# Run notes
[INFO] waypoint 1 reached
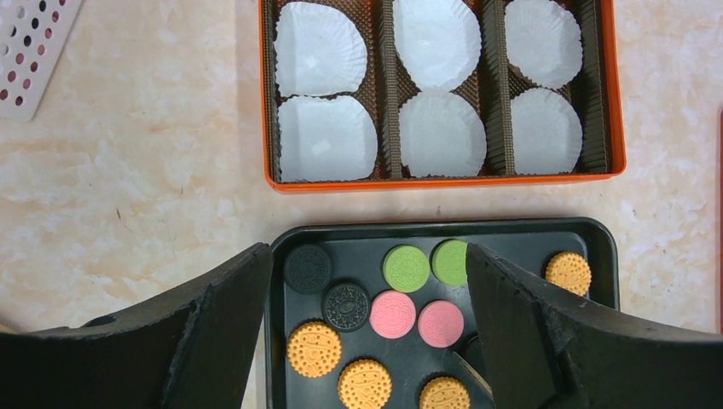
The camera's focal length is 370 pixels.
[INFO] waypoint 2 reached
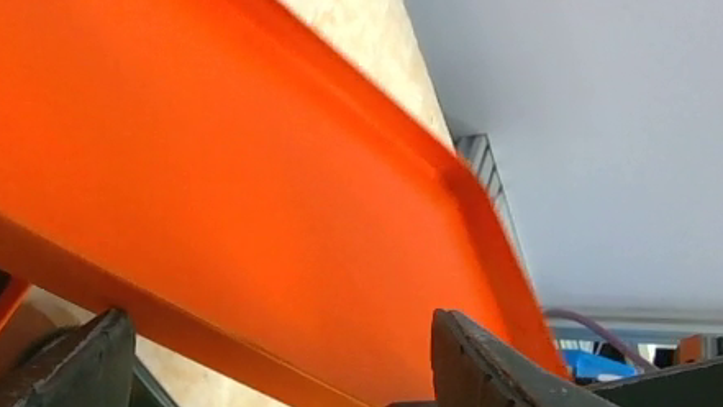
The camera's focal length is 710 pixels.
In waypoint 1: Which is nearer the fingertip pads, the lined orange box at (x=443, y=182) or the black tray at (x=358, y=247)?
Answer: The lined orange box.
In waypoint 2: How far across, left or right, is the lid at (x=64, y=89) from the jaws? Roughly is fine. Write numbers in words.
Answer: Fifty-six millimetres left.
